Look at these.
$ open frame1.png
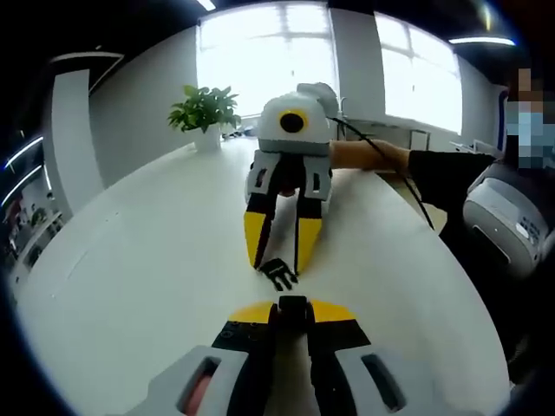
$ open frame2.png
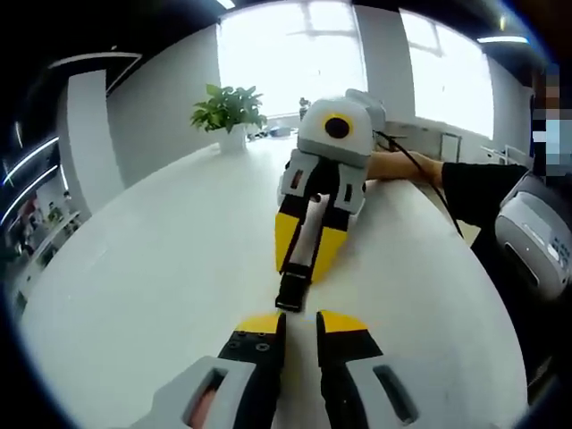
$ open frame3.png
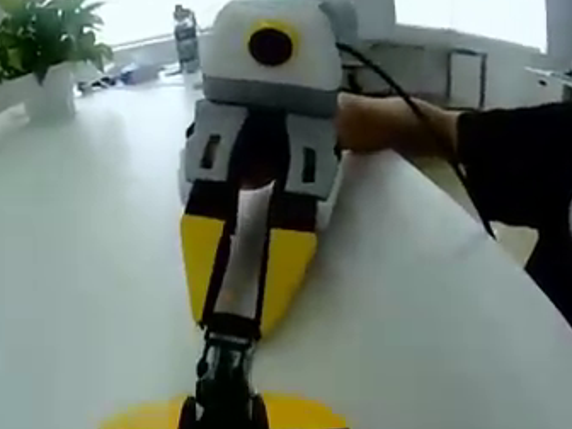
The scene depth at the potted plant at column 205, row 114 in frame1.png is 0.70 m.
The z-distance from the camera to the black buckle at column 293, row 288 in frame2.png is 0.13 m.
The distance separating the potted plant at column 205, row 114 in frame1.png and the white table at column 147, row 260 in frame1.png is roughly 0.78 m.
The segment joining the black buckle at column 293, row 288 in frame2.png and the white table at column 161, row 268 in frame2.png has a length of 0.16 m.
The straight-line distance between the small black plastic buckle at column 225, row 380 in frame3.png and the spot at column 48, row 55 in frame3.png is 0.85 m.
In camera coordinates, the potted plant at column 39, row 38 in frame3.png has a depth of 0.62 m.
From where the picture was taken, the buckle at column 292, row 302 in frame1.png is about 0.11 m away.
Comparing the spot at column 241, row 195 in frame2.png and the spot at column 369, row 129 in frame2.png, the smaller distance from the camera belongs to the spot at column 369, row 129 in frame2.png.
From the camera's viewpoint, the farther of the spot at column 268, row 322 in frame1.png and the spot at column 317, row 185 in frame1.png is the spot at column 317, row 185 in frame1.png.
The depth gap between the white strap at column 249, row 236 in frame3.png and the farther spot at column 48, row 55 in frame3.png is 0.41 m.
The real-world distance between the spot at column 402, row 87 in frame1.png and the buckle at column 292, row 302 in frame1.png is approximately 2.90 m.
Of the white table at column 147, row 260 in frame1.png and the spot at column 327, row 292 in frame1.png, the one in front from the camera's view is the spot at column 327, row 292 in frame1.png.
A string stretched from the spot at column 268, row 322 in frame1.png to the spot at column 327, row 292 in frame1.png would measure 0.06 m.
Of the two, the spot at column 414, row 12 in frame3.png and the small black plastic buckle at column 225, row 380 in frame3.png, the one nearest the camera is the small black plastic buckle at column 225, row 380 in frame3.png.
